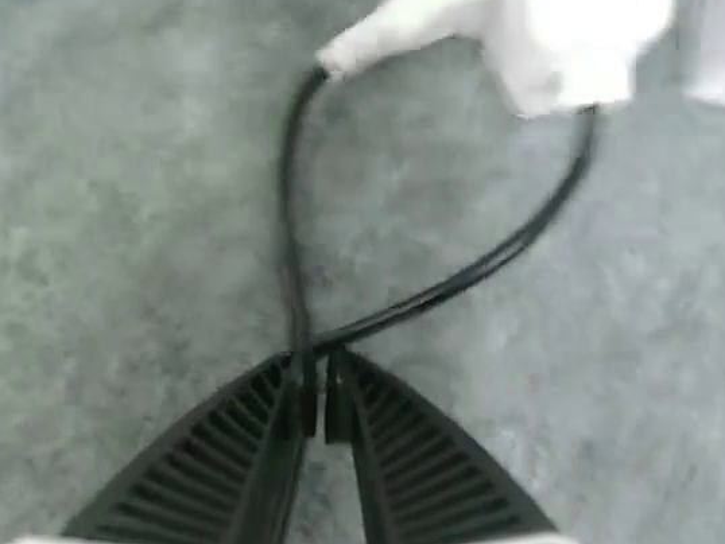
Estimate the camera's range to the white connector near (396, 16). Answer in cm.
12.5
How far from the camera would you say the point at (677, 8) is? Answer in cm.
15.6
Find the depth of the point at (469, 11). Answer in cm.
13.0
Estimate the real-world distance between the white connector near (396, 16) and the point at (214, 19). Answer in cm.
4.4
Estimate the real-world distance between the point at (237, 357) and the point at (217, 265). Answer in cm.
2.1
